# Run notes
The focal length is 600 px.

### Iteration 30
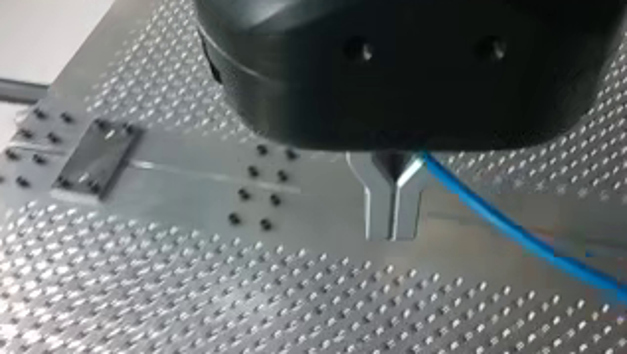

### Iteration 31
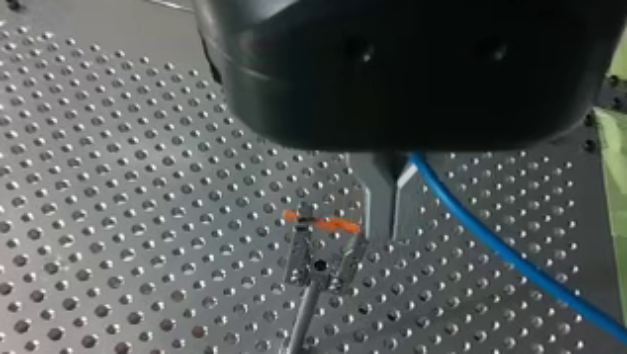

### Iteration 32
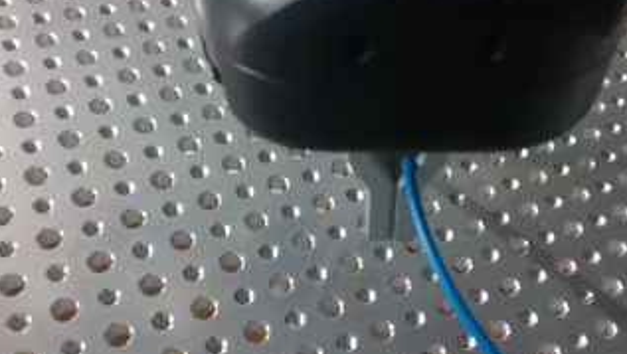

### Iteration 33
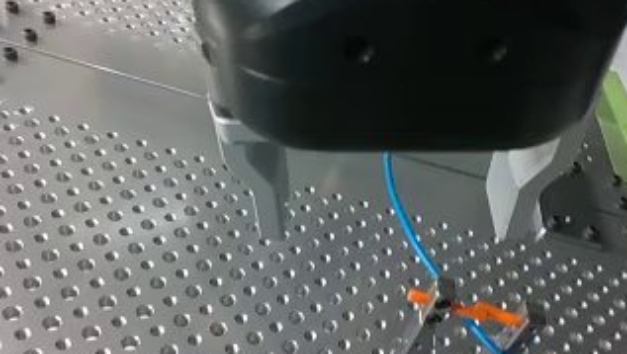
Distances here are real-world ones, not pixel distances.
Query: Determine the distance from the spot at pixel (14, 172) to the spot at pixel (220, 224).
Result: 12.8 cm
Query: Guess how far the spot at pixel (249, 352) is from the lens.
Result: 32.2 cm
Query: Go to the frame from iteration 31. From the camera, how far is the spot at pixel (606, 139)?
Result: 51.7 cm
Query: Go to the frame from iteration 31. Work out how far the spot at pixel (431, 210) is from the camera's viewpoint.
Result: 45.1 cm
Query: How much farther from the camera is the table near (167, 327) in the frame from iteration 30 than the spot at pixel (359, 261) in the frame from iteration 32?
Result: 26.5 cm
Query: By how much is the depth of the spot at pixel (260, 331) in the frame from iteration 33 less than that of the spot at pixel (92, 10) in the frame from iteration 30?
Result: 158.0 cm
